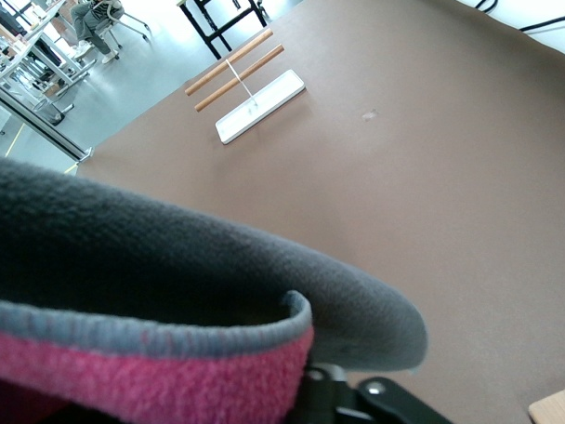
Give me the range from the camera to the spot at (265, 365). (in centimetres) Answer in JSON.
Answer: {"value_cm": 8.9}
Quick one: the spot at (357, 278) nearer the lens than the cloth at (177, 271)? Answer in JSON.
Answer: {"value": false}
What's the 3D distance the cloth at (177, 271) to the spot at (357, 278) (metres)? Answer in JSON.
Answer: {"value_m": 0.077}
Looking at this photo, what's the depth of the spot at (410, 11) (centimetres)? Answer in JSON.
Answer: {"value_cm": 79.5}
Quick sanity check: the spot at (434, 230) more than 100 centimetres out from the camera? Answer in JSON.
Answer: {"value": false}
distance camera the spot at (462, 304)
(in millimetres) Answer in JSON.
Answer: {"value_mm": 402}
